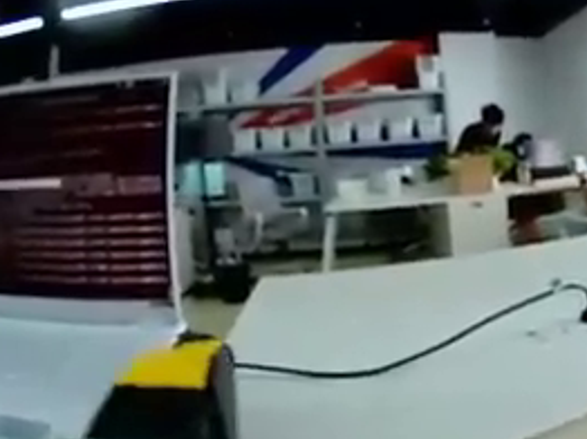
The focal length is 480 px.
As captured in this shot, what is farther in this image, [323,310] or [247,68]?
[247,68]

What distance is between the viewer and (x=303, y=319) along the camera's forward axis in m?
0.814

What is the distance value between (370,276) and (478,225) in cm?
204.2

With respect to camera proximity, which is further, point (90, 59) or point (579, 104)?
point (90, 59)

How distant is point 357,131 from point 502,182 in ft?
6.834

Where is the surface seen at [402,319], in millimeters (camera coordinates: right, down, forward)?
(169, 165, 742)

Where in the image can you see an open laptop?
(52, 204)

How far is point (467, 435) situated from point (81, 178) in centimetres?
43.6

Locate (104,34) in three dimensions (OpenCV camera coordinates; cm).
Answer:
(-247.1, -201.4, 509.7)

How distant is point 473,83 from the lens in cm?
487.7

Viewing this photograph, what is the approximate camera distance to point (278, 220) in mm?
4554

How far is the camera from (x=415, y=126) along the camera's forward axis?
4.925 metres

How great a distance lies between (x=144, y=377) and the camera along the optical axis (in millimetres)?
106

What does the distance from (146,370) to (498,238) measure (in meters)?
3.048

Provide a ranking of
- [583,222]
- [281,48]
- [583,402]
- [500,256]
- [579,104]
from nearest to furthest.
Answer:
[583,402]
[500,256]
[583,222]
[579,104]
[281,48]

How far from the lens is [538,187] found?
280.6 cm

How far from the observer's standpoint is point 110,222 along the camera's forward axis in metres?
0.440

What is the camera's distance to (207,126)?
3.810m
